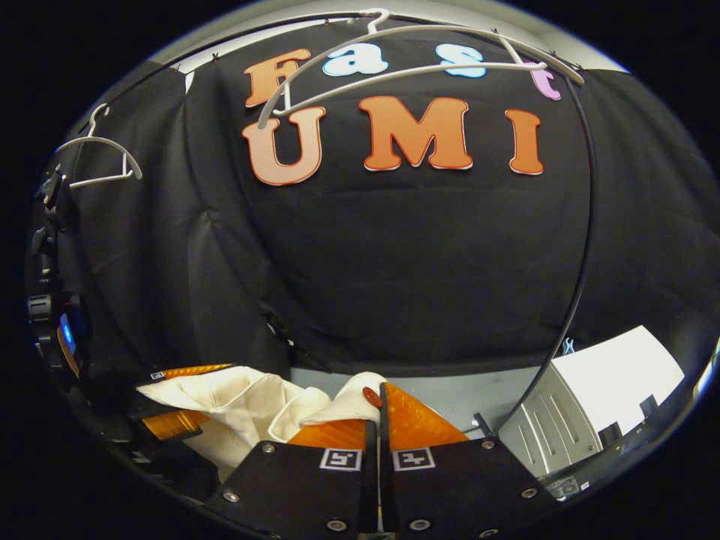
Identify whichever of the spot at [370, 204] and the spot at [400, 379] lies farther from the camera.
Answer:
The spot at [400, 379].
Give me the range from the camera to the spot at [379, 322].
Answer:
About 969 millimeters.
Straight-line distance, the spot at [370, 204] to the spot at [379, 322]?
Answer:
About 535 millimeters.
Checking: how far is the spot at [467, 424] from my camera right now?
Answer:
About 710 millimeters.
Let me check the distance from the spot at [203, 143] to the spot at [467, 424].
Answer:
About 1676 millimeters.
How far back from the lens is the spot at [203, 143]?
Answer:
About 689 millimeters.
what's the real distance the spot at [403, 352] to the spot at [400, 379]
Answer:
About 150 millimeters.
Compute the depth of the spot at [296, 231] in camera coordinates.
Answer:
About 889 millimeters.
